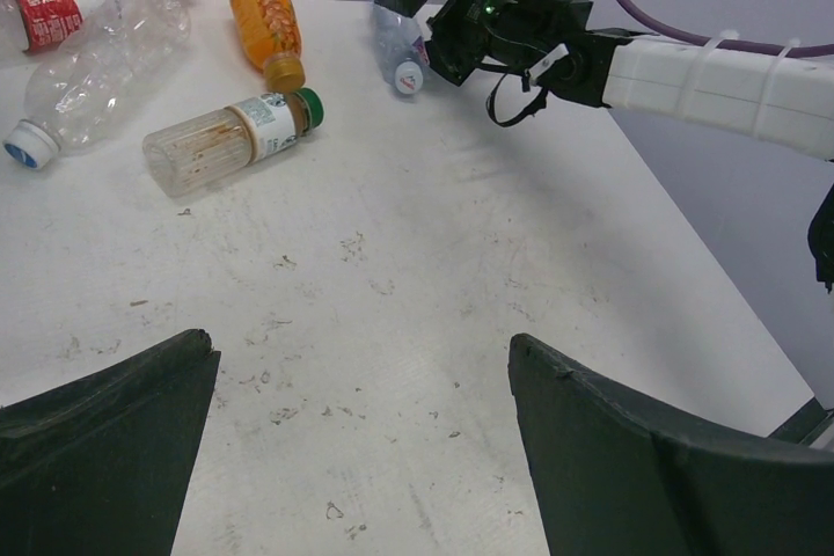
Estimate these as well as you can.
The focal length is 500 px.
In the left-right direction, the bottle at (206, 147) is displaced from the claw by 0.138 m to the left.
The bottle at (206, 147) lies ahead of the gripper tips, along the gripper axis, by 0.265 m.
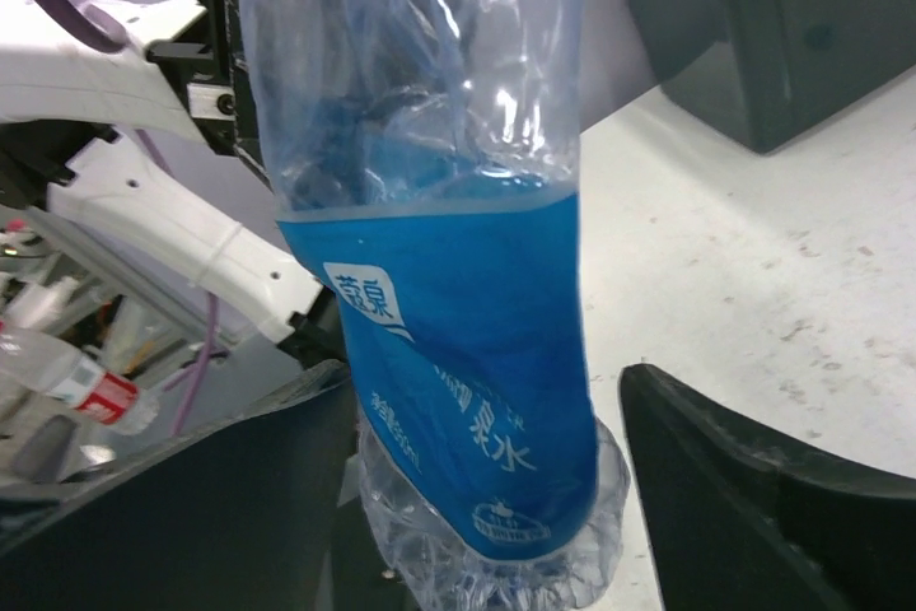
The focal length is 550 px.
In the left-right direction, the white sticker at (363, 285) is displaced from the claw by 0.021 m to the left.
